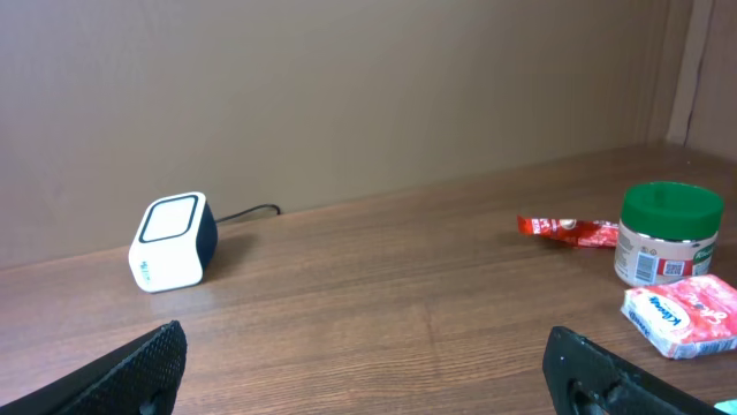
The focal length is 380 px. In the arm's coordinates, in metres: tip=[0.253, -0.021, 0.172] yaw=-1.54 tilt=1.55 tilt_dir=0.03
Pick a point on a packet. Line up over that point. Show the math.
Packet: at (682, 312)
Going straight down, the gripper lands: below the picture
Error right in the picture ≈ 0.217 m
Error up in the picture ≈ 0.151 m
Picture right, in the arm's axes = (cos(yaw), sin(yaw)) = (cos(-1.54), sin(-1.54)) = (0.031, -1.000)
Picture up, in the arm's axes = (-sin(yaw), cos(yaw)) = (1.000, 0.031)
Move = error right × picture right + error up × picture up = 0.217 × (0.031, -1.000) + 0.151 × (1.000, 0.031) = (0.158, -0.212) m
New position = tip + move = (0.253, -0.021) + (0.158, -0.212) = (0.411, -0.233) m
Distance to move = √(0.158² + (-0.212)²) = 0.264 m
Lined up already (within 0.02 m)? 0.264 ≥ 0.02, so no
